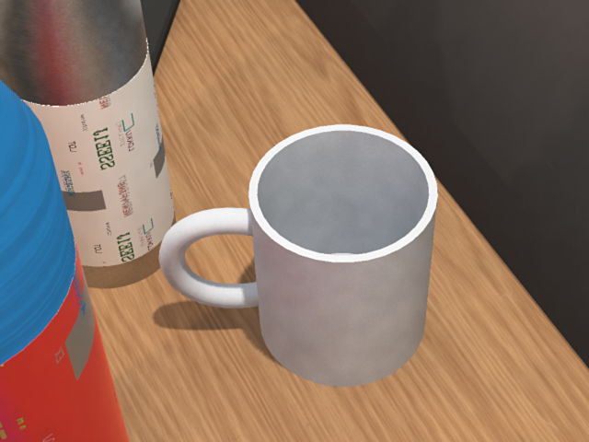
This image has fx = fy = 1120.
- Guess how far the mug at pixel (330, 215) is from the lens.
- 46.5 cm.
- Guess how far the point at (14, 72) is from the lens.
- 39.4 cm.
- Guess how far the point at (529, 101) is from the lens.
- 53.7 cm.
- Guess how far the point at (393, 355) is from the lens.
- 43.7 cm.
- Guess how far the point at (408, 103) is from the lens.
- 67.1 cm.
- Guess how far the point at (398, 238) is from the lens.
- 46.0 cm.
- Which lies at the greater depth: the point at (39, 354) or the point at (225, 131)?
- The point at (225, 131).
